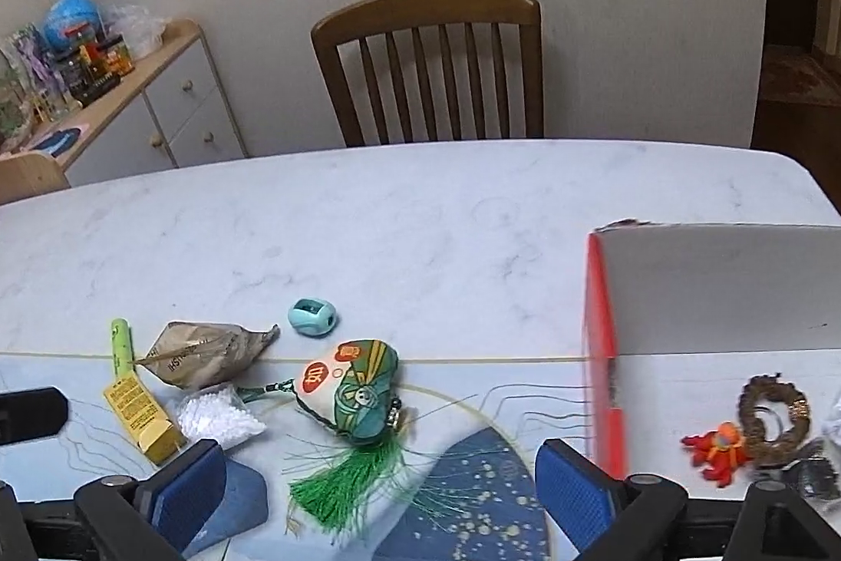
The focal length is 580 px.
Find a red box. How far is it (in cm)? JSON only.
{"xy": [770, 291], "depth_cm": 30.9}
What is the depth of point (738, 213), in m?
0.449
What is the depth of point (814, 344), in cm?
32.9
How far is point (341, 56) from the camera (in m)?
1.126
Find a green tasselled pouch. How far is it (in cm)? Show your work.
Position in the image: (357, 391)
Endpoints: (312, 361), (374, 486)
Span in the image = sqrt((374 - 312)**2 + (486 - 361)**2) = 140 px
Actual span ~ 9.0 cm
Depth = focal length * actual span / span in the image = 580 * 9.0 / 140 = 37.3 cm
